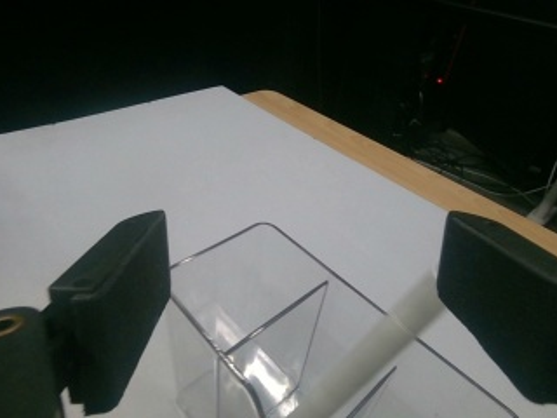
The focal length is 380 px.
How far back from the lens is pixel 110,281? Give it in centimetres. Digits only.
6
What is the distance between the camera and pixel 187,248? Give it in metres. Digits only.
0.31
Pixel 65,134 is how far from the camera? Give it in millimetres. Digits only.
427
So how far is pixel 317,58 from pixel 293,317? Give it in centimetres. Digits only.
137
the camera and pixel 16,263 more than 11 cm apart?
Yes.
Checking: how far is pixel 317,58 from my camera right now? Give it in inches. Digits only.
55
